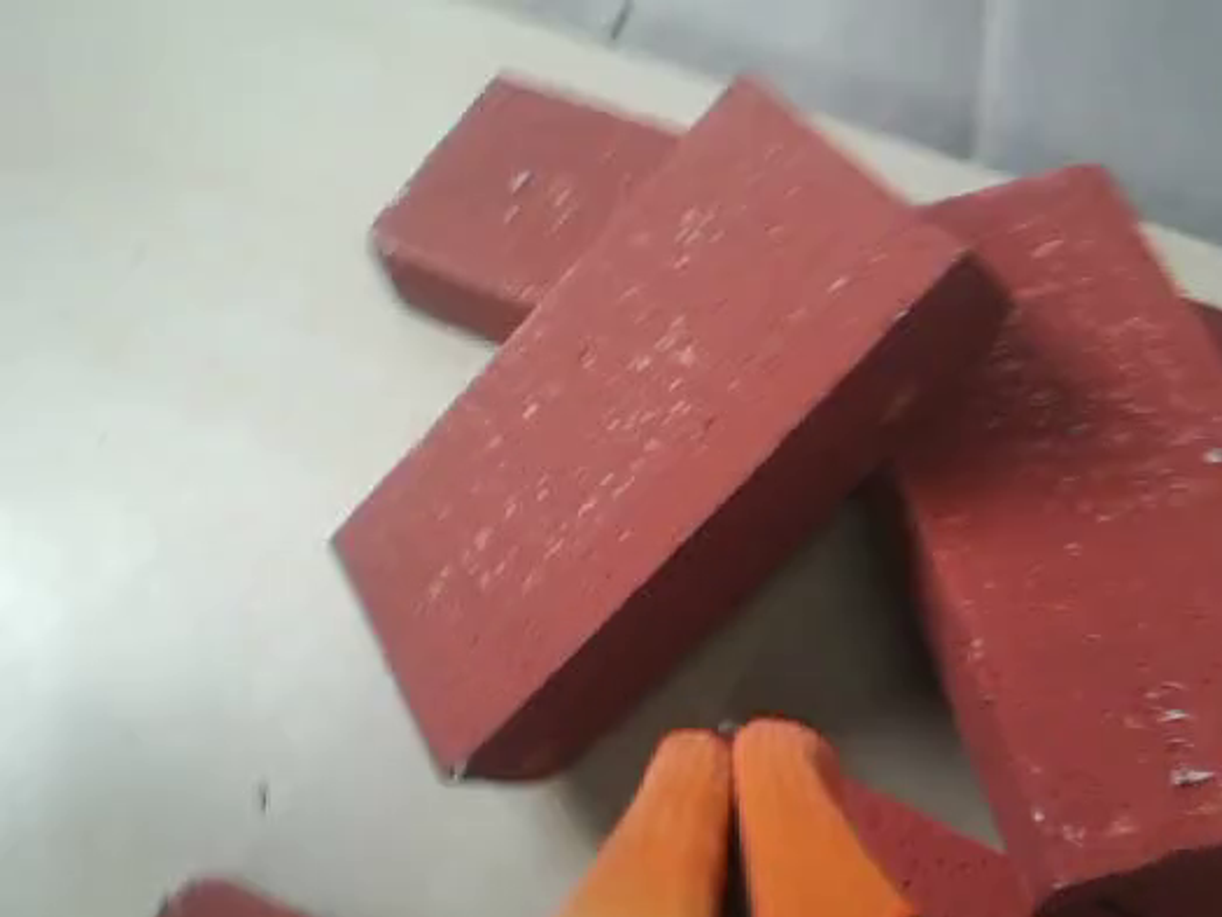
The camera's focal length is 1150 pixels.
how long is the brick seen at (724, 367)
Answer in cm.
My estimate is 22.5 centimetres.
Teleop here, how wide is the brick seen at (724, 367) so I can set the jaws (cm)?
Just about 12.3 centimetres.
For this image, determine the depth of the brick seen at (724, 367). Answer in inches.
Roughly 14.0 inches from the viewpoint.
